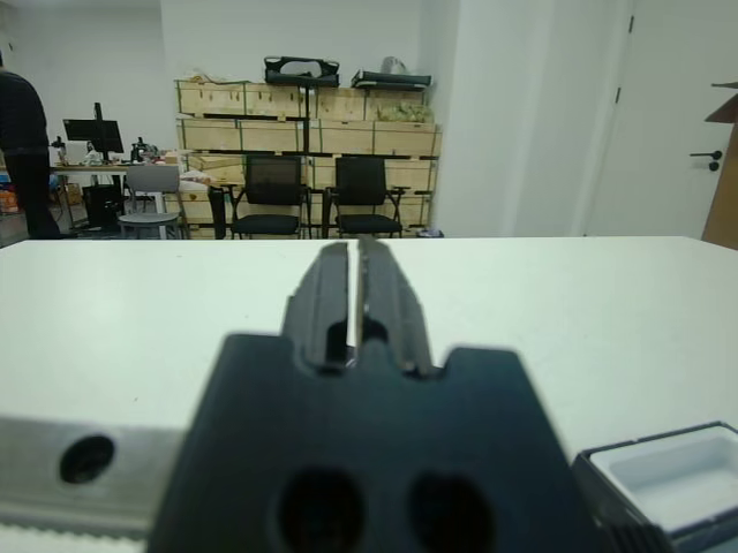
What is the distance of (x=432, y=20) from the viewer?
259.9cm

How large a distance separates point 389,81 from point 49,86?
317.6 cm

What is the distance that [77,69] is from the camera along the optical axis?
3.073m

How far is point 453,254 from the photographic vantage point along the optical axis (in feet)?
1.924

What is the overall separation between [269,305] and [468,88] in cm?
263.9

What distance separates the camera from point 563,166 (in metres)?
2.661

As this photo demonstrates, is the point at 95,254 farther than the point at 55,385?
Yes

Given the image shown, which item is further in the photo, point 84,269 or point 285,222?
point 285,222

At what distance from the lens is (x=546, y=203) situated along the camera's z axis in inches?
108.06

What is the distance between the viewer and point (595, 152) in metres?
2.649

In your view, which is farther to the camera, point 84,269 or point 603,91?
point 603,91

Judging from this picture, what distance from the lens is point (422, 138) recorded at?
8.654ft

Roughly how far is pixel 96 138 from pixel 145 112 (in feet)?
1.872

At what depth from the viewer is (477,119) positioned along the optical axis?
2.502 m

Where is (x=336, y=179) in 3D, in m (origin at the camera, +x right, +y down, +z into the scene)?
(-0.119, -0.747, 2.547)

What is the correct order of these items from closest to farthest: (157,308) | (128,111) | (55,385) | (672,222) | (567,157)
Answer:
1. (55,385)
2. (157,308)
3. (672,222)
4. (567,157)
5. (128,111)

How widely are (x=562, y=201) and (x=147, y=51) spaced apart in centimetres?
390.5

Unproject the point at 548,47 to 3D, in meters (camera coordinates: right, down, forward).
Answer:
(1.395, -1.645, 2.386)

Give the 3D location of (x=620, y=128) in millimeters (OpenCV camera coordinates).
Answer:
(1980, -1108, 2468)

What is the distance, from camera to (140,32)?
120.05 inches

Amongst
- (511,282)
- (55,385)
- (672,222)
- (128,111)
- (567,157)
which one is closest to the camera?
(55,385)

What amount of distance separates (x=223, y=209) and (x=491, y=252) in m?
2.080

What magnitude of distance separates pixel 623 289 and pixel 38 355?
26.19 inches
